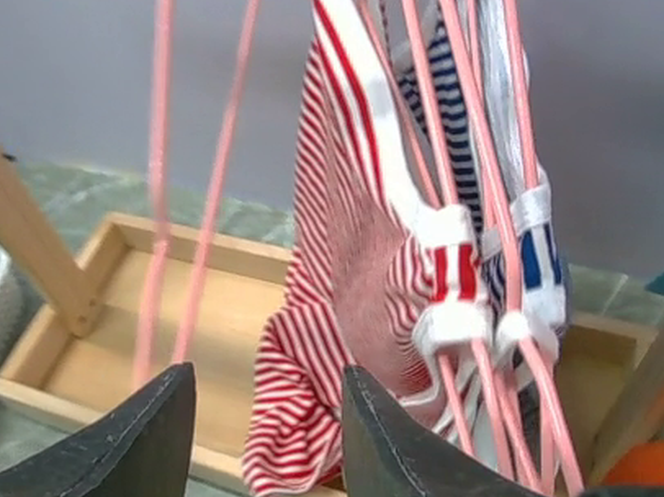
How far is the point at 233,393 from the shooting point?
2.019 feet

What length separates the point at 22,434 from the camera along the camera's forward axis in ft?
2.005

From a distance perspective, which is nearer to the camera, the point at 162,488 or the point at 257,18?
the point at 162,488

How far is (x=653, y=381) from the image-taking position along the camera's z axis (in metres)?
0.407

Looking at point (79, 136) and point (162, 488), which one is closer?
point (162, 488)

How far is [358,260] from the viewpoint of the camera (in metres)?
0.390

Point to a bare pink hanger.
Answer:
(221, 156)

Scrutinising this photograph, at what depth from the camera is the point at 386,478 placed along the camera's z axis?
0.082m

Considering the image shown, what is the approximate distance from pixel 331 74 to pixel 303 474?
0.975ft

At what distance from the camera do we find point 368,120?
1.014 ft

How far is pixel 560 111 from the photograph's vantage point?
0.564 metres

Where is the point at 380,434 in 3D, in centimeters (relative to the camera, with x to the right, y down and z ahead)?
(0.7, 2.9, 9.9)

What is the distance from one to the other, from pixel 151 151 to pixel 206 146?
8.6cm

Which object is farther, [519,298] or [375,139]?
[375,139]

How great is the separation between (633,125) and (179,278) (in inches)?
18.34

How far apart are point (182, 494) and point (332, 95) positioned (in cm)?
24.5

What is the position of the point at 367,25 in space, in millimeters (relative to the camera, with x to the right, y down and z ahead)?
(18, -116, 347)

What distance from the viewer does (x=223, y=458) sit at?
526mm

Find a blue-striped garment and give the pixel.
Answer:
(447,90)
